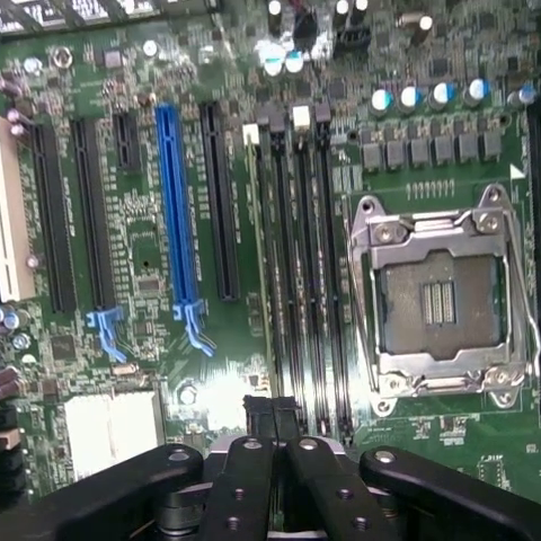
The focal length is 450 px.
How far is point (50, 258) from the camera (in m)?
0.213
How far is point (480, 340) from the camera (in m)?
0.201
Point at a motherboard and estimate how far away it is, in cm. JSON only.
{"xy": [251, 197], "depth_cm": 20.6}
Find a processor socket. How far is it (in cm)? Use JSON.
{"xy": [445, 321], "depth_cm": 20.2}
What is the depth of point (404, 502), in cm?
9.4
